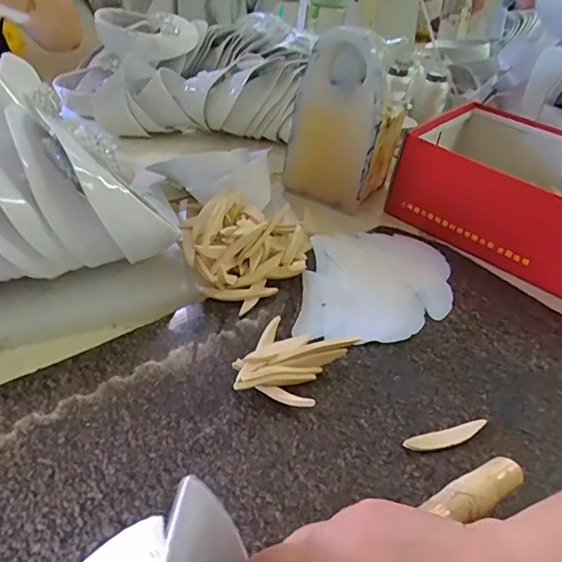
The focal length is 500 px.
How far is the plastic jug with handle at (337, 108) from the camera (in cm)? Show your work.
Edge pixels: (372, 30), (322, 202)
Actual size ≈ 22.4 cm
Apparent size = √((372 - 322)² + (202 - 30)²) = 179 px
Distance = focal length · actual size / apparent size = 500 · 22.4 / 179 = 62.6 cm
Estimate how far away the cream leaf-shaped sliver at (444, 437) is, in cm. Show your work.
Edge pixels: (402, 446), (487, 422)
Actual size ≈ 6.5 cm
Apparent size = √((487 - 402)² + (446 - 422)²) = 88 px
Distance = focal length · actual size / apparent size = 500 · 6.5 / 88 = 36.9 cm
